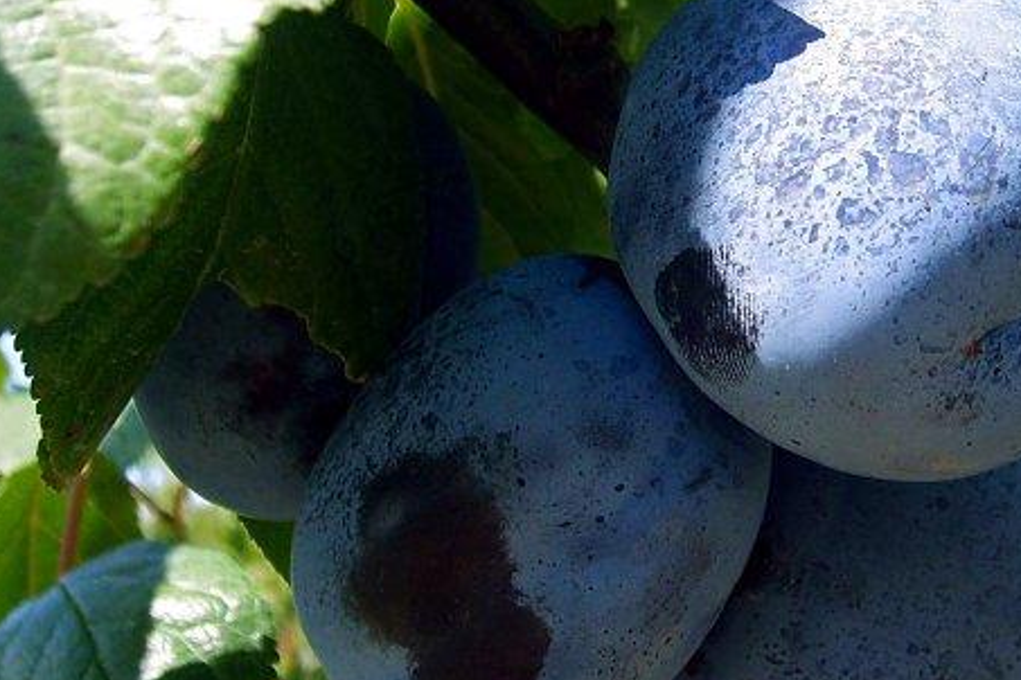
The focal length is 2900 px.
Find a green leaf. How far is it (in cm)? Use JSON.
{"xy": [258, 230], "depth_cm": 25.7}
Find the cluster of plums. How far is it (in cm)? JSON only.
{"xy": [760, 417], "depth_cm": 23.8}
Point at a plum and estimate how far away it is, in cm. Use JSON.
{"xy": [886, 201], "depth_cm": 22.9}
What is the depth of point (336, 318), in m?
0.261
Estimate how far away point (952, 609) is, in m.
0.271
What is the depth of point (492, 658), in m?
0.246
